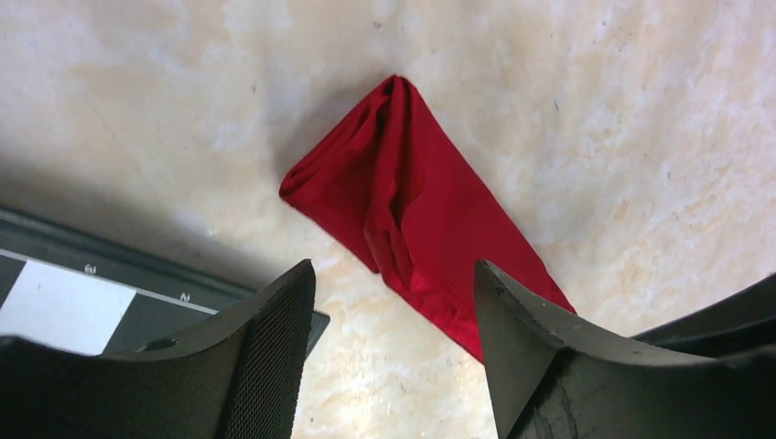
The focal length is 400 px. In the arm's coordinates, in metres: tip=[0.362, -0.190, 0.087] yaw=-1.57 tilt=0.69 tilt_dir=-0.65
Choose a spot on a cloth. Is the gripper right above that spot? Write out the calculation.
Cloth: pixel (386, 187)
Spot straight below the gripper: (337, 219)
Offset right in the image: about 0.025 m
Offset up in the image: about 0.016 m
Image right, in the arm's axes = (cos(yaw), sin(yaw)) = (cos(-1.57), sin(-1.57)) = (0.001, -1.000)
Image up, in the arm's axes = (-sin(yaw), cos(yaw)) = (1.000, 0.001)
Move = offset right * image right + offset up * image up = 0.025 * (0.001, -1.000) + 0.016 * (1.000, 0.001) = (0.016, -0.025) m
Target = tip + move = (0.362, -0.190) + (0.016, -0.025) = (0.378, -0.215) m
Distance to move = sqrt(0.016^2 + (-0.025)^2) = 0.030 m
Lined up (within 0.02 m)? 0.030 >= 0.02, so no
